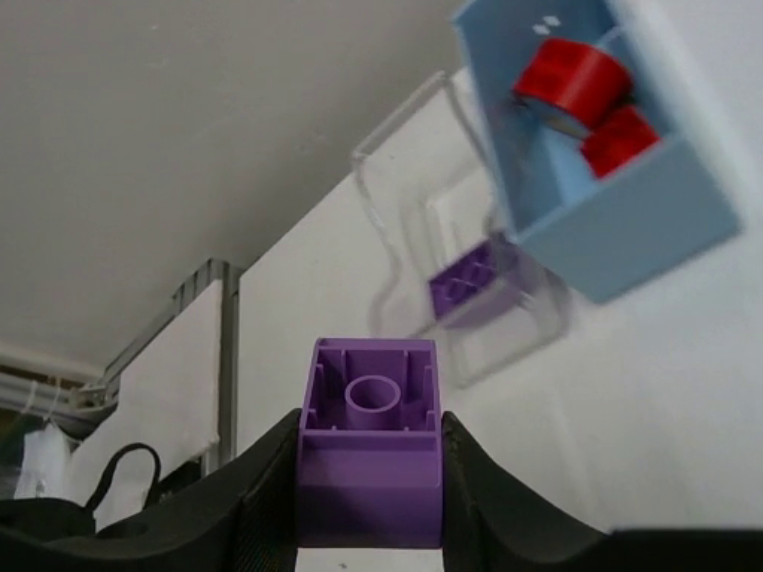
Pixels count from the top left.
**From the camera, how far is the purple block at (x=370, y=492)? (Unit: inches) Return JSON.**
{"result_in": 4.8}

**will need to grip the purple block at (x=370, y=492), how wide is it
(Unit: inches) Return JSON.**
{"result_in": 1.2}

